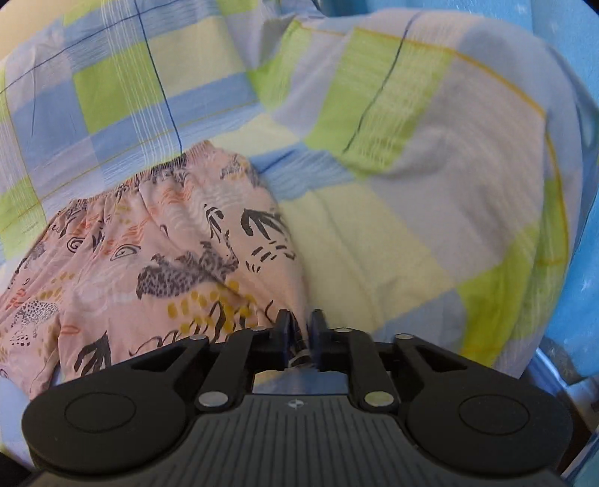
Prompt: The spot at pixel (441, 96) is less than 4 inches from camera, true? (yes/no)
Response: No

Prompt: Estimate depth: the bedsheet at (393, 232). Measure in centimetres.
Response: Approx. 22 centimetres

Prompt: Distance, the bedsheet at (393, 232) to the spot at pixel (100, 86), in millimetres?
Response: Approx. 593 millimetres

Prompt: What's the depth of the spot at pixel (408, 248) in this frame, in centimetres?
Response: Approx. 21 centimetres

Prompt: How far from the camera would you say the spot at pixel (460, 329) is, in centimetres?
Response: Approx. 18 centimetres

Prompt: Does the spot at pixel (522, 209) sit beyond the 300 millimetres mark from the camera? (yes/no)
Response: No

